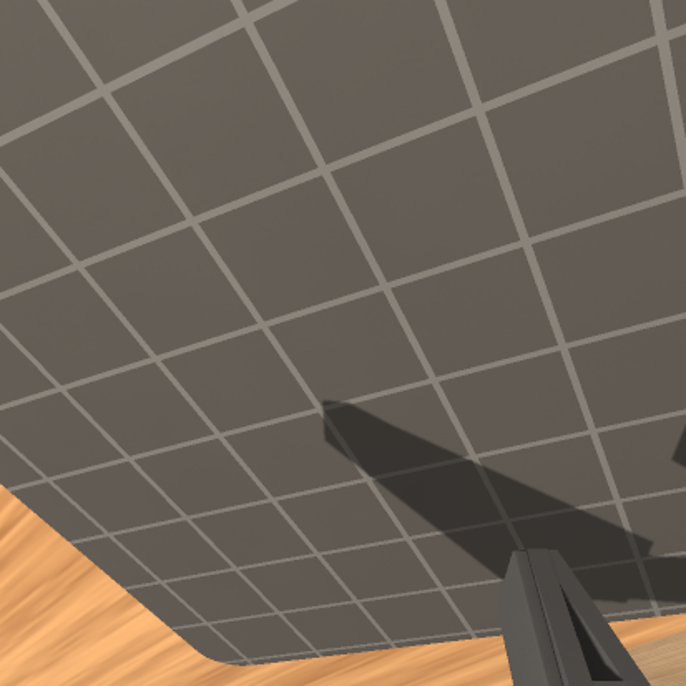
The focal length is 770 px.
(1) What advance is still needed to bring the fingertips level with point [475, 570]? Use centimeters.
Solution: 8.0 centimeters
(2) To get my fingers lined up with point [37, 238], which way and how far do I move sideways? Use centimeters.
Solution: left by 4.8 centimeters
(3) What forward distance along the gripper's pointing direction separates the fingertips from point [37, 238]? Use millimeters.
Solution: 79 millimeters
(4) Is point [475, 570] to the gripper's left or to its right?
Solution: right
